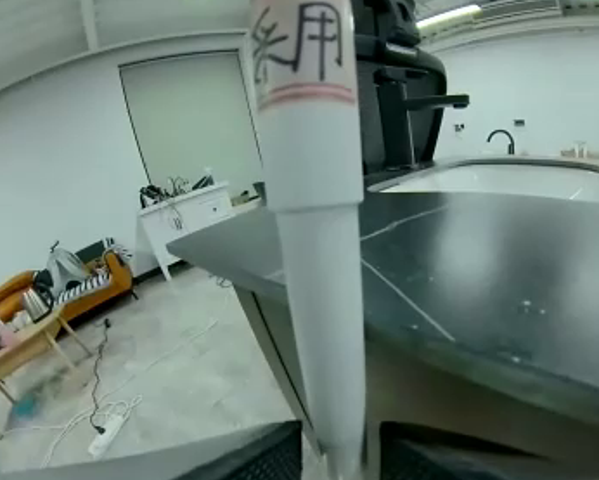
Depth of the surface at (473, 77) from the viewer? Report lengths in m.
~3.428 meters

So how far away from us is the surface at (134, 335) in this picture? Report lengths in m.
~1.760 meters

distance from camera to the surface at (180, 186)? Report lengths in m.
~2.983 meters

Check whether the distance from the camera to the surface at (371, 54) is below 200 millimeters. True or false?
false

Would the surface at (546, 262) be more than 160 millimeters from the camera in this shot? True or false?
false

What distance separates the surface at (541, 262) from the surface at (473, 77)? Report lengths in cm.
~503.3 centimeters

